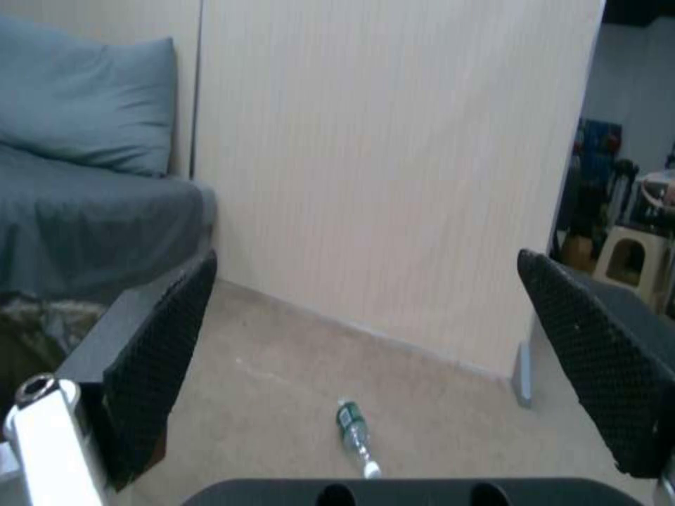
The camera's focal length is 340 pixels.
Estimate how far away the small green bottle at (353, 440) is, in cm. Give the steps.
Physical span ≈ 6.1 cm
Edge pixels: (343, 444), (370, 435)
Span in pixels = √((370 − 343)² + (444 − 435)²) = 28 px
Depth = focal length × physical span ÷ span in pixels = 340 × 6.1 ÷ 28 = 74.1 cm
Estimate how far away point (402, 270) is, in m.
1.195
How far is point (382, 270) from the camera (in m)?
1.217
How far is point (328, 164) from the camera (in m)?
1.216
